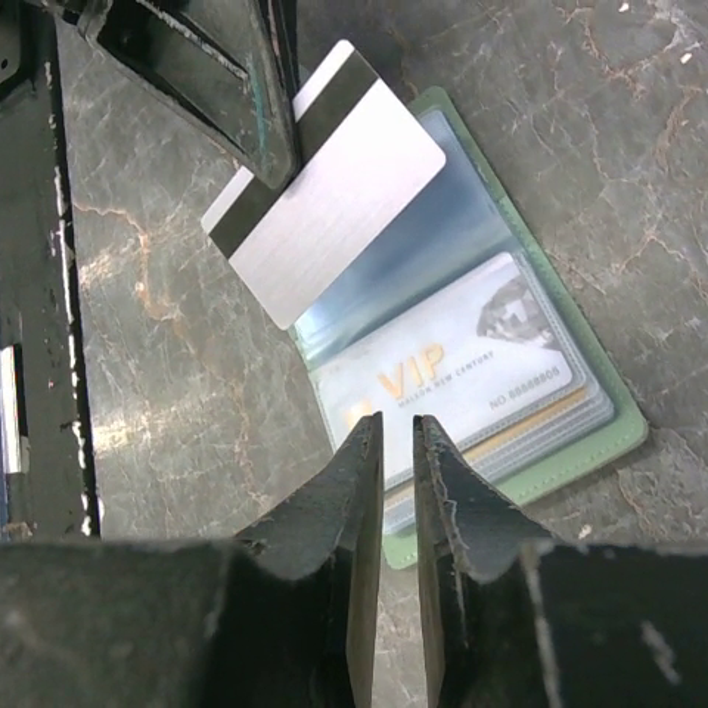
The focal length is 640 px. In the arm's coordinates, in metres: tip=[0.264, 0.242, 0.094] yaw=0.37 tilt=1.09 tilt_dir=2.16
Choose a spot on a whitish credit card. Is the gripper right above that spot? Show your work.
Whitish credit card: at (465, 362)
Where the gripper would land: (495, 438)
Gap right in the picture ≈ -0.005 m
Gap up in the picture ≈ 0.026 m
Picture right, in the arm's axes = (cos(yaw), sin(yaw)) = (cos(0.37), sin(0.37)) = (0.932, 0.362)
Picture up, in the arm's axes = (-sin(yaw), cos(yaw)) = (-0.362, 0.932)
Move = gap right · picture right + gap up · picture up = -0.005 · (0.932, 0.362) + 0.026 · (-0.362, 0.932) = (-0.014, 0.022) m
Goal = tip + move = (0.264, 0.242) + (-0.014, 0.022) = (0.250, 0.264) m
Distance to move = √((-0.014)² + 0.022²) = 0.026 m
Lined up (within 0.02 m)? 0.026 ≥ 0.02, so no
